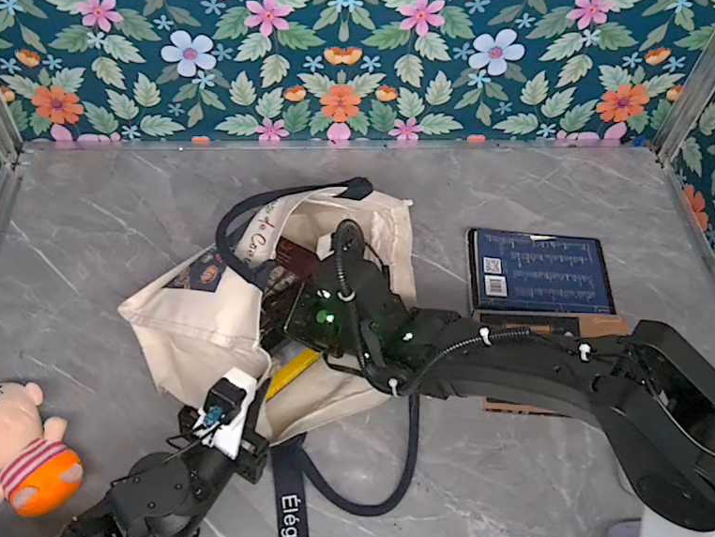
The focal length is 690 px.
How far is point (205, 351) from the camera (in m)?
0.827
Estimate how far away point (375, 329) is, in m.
0.690
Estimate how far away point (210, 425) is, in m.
0.722
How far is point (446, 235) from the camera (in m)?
1.108
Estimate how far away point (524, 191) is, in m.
1.168
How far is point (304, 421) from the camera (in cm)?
82.4
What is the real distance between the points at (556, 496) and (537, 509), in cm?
3.1
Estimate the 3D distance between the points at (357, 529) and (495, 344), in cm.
36.1
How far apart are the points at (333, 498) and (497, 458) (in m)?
0.225
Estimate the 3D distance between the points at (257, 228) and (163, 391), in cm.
27.9
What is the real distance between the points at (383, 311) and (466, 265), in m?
0.398
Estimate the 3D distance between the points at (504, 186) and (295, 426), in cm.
58.1
